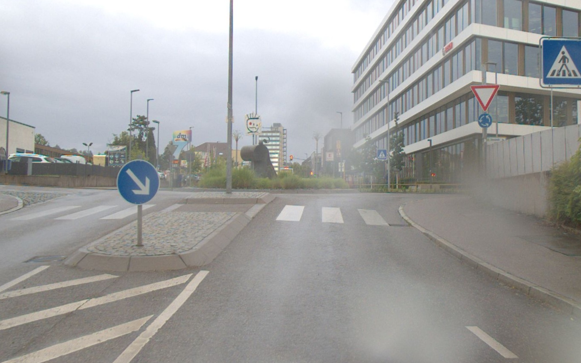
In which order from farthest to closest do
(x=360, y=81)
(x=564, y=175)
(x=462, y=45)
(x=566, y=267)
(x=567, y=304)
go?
(x=360, y=81) → (x=564, y=175) → (x=462, y=45) → (x=566, y=267) → (x=567, y=304)

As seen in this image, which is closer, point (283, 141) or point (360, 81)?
point (283, 141)

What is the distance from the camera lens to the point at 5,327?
6.19 m

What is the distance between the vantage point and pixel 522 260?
981cm

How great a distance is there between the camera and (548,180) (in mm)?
14366

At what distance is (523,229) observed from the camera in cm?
1356

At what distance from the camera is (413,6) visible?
466 inches

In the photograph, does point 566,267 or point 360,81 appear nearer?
point 566,267

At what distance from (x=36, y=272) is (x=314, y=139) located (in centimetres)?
2783

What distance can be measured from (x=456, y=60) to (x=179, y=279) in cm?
592

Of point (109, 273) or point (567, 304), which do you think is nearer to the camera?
point (567, 304)

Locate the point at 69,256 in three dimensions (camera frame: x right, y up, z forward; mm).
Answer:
(-2963, -952, 9594)

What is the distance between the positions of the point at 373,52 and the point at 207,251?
4392cm

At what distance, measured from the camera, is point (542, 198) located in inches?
591

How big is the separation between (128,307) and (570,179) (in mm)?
9251

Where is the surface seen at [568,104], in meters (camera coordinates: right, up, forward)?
(29.50, 7.76, 71.42)

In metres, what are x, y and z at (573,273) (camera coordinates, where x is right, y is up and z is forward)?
(3.64, -1.14, 8.73)

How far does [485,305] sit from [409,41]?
19.0ft

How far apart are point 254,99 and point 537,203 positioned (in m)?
8.43

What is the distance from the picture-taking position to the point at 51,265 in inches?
363

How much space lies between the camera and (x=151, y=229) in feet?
38.4

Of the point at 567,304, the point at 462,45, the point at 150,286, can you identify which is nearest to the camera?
the point at 567,304

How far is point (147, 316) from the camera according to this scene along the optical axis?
6649 millimetres
